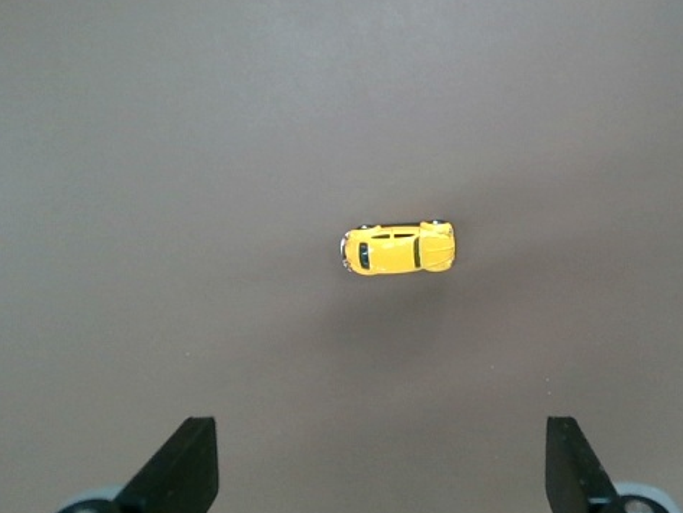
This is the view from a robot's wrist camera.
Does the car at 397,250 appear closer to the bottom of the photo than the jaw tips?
no
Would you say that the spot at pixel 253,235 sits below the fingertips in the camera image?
no
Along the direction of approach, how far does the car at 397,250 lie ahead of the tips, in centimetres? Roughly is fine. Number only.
36
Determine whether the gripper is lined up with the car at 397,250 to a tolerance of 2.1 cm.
yes
